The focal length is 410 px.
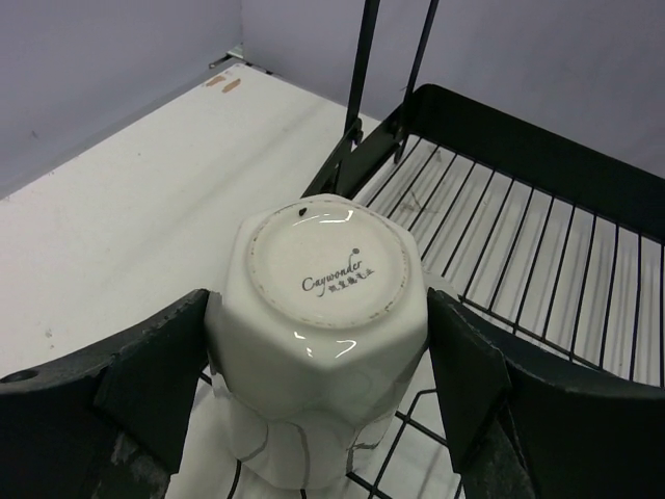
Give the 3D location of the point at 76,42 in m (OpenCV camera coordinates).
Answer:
(-0.214, -0.172, 0.327)

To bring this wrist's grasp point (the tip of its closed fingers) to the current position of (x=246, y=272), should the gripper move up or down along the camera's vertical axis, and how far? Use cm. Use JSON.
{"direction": "up", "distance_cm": 1.9}

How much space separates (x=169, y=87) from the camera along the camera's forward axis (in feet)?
1.417

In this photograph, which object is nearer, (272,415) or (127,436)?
(127,436)

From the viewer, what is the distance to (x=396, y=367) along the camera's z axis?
11.5cm

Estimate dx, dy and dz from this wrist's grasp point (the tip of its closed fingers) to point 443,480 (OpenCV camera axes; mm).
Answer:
(57, 83, 42)

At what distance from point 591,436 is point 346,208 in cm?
9.3

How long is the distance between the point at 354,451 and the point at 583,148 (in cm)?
28.5

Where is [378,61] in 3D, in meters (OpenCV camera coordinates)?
(0.042, -0.202, 0.427)

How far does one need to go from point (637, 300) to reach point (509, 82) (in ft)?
0.743

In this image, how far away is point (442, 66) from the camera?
1.325ft

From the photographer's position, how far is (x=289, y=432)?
4.83 inches

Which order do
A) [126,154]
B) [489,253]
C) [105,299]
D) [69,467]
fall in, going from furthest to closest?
1. [126,154]
2. [489,253]
3. [105,299]
4. [69,467]

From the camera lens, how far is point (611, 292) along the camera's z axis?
281 millimetres

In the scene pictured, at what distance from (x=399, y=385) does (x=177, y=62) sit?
43.5 centimetres

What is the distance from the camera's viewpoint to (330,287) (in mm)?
111

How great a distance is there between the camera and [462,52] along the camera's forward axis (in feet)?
1.272

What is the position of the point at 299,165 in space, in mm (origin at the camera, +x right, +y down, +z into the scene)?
(-34, -76, 356)

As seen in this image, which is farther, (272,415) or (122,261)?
(122,261)

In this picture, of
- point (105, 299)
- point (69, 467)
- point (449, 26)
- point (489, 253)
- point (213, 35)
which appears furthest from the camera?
point (213, 35)

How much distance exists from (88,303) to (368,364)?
0.215 meters

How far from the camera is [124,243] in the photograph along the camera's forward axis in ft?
0.917

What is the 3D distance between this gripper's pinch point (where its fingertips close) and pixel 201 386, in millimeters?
113

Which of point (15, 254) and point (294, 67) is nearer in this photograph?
point (15, 254)

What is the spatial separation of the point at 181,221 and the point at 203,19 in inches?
10.55

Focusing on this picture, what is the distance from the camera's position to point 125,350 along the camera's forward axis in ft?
0.310

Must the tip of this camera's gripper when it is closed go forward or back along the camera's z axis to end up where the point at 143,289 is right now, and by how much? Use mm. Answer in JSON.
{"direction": "forward", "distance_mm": 110}
